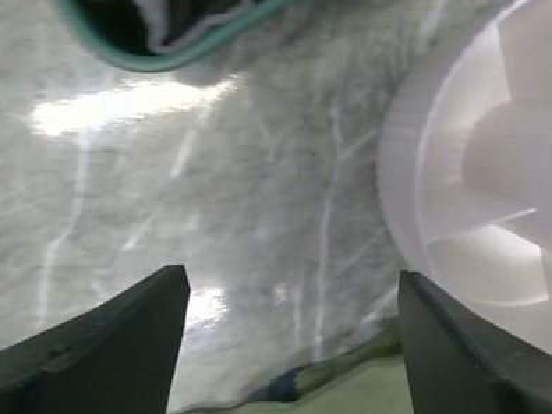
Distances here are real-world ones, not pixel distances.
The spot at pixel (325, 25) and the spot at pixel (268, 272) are 13cm apart.
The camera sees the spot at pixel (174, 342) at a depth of 14cm.
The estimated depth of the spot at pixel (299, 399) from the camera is 28cm.
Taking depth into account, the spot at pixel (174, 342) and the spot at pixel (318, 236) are 15cm apart.
